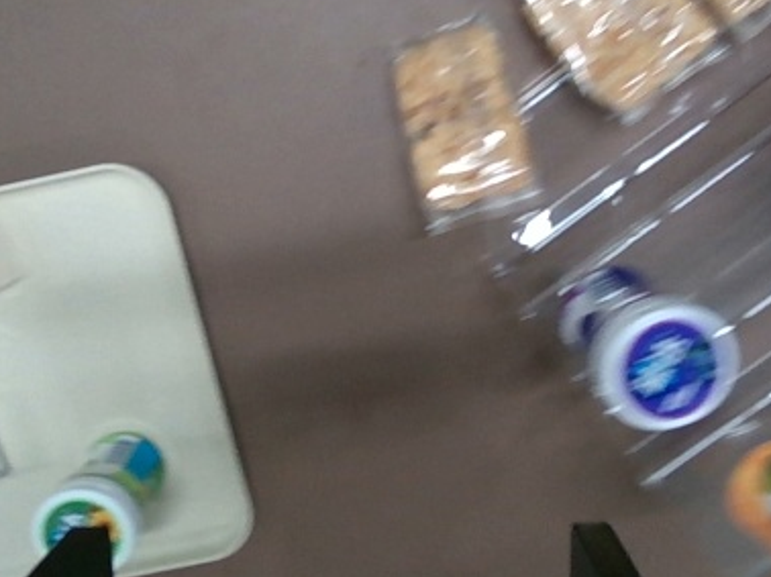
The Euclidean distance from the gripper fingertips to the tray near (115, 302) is 37.0 centimetres.
